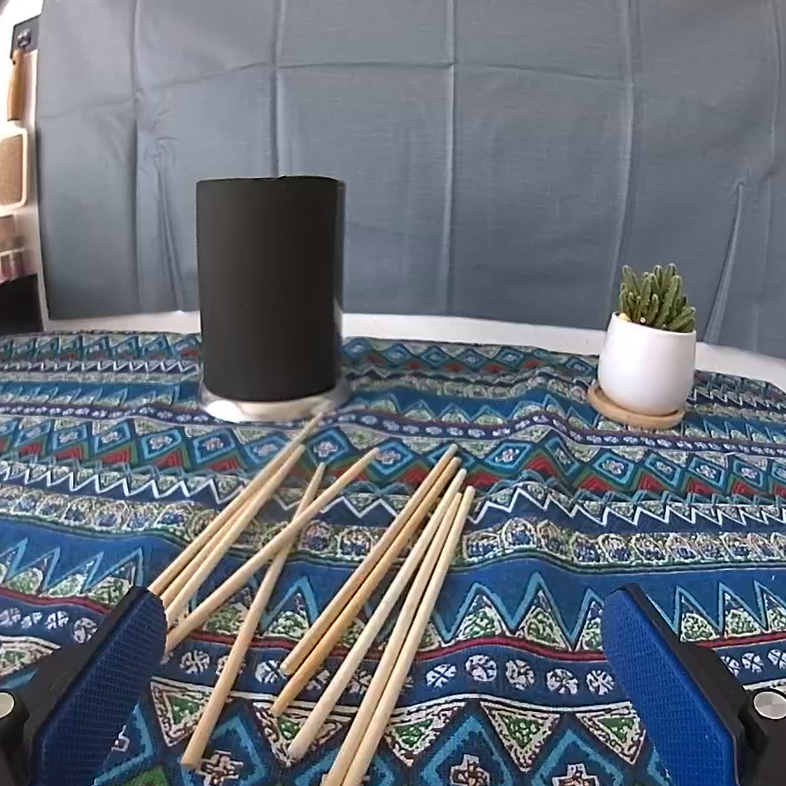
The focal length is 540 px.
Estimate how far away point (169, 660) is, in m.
0.172
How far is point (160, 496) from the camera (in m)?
0.272
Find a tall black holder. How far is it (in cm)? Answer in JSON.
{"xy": [270, 294], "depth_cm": 34.0}
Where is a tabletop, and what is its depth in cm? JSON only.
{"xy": [775, 559], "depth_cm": 22.6}
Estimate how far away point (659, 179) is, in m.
0.521
